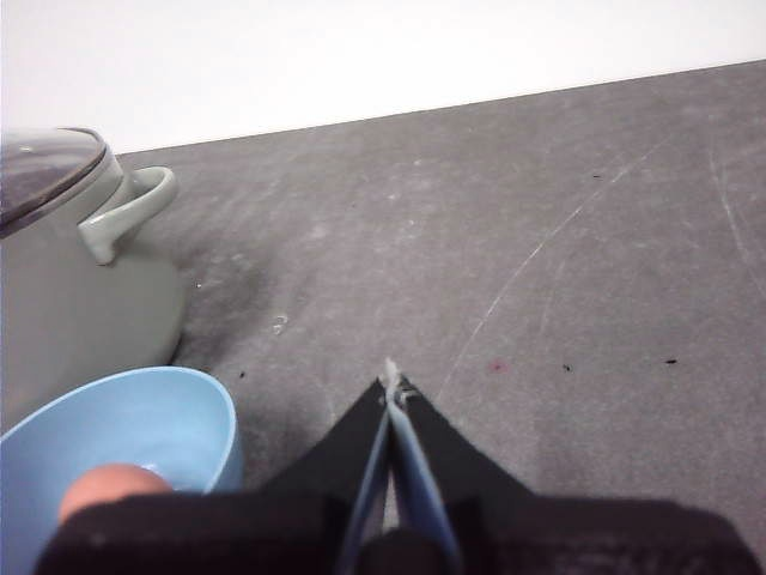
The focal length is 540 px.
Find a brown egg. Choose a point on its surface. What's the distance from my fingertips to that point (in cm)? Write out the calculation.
Where the fingertips would meet: pixel (392, 390), depth ≈ 13.4 cm
Brown egg: pixel (113, 482), depth ≈ 23.7 cm
Forward = object depth - fingertip depth = 23.7 - 13.4 = 10.3 cm
Right of the fingertips ≈ -12.2 cm
Down from the fingertips ≈ 6.0 cm
Distance = √(forward² + right² + down²) = √(10.3² + (-12.2)² + 6.0²) = 17.1 cm
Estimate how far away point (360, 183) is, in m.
0.57
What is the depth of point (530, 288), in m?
0.36
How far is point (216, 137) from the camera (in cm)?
82.1
